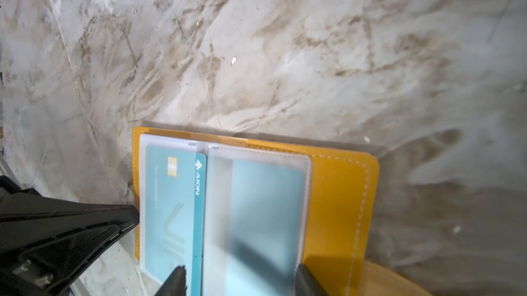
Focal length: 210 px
Which way, left or right, would the frosted sleeve near column 252, row 216 travel in the picture if someone kicked it straight at the teal VIP card near column 170, row 216? left
To check whether a tray fits between them, you run a ruler from the frosted sleeve near column 252, row 216 toward the teal VIP card near column 170, row 216. Which way in the picture does it point, right or left? left
